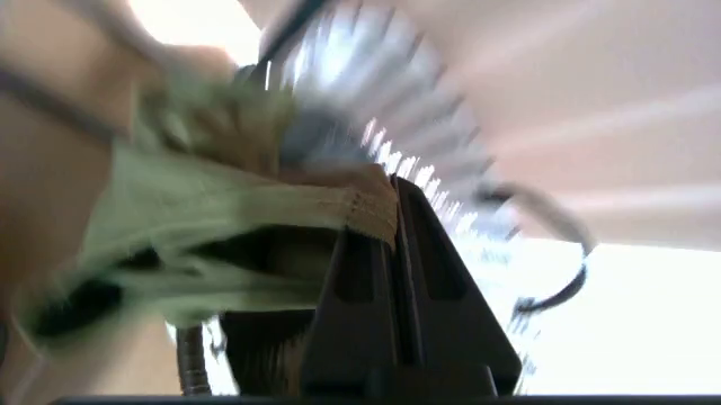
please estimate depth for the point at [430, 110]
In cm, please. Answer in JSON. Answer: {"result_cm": 42}
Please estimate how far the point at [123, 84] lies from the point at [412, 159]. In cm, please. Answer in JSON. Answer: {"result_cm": 46}
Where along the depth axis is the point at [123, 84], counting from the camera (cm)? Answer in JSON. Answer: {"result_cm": 56}
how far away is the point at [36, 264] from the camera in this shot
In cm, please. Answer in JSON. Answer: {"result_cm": 50}
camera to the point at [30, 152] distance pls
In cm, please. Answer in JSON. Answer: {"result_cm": 50}
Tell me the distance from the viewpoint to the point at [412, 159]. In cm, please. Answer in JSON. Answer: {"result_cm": 46}
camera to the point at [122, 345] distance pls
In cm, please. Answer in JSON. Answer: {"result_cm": 54}
